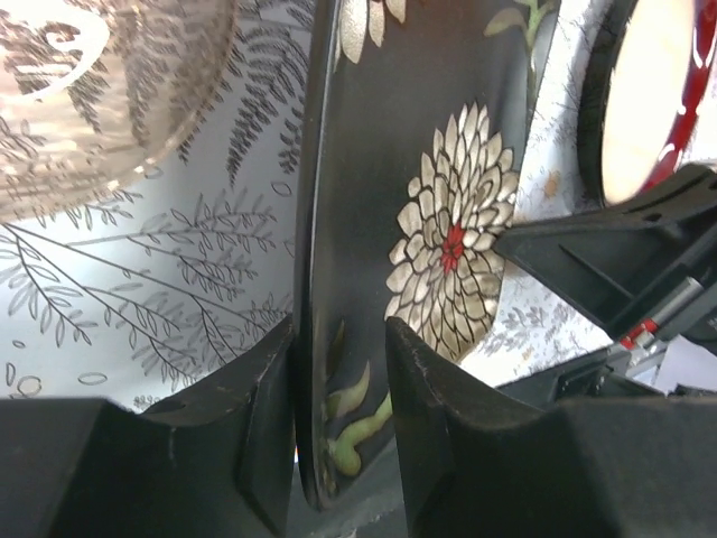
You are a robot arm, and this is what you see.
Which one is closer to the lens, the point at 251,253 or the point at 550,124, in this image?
the point at 251,253

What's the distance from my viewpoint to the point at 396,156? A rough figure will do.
164 millimeters

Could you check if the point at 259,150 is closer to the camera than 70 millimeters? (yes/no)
no

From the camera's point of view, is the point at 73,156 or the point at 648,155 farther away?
the point at 648,155

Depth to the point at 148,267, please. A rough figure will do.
140 millimeters

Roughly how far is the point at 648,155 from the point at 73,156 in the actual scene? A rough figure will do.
434 millimeters

